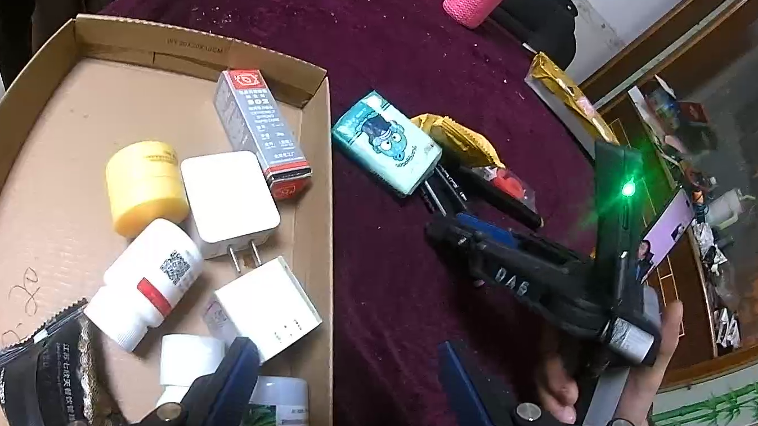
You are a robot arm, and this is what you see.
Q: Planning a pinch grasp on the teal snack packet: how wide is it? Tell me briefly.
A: The true width of the teal snack packet is 0.077 meters.
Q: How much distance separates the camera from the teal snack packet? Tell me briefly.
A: The camera sees the teal snack packet at a depth of 0.245 meters.
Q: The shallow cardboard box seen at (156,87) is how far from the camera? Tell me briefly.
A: Looking through the camera, the shallow cardboard box seen at (156,87) is about 0.195 meters away.
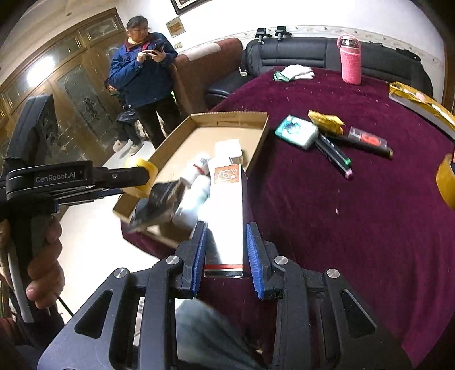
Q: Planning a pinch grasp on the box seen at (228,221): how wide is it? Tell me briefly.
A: The true width of the box seen at (228,221) is 0.028 meters.
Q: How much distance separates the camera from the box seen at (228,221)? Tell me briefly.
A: The camera sees the box seen at (228,221) at a depth of 0.121 meters.
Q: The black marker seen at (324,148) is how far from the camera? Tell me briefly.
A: Looking through the camera, the black marker seen at (324,148) is about 0.266 meters away.
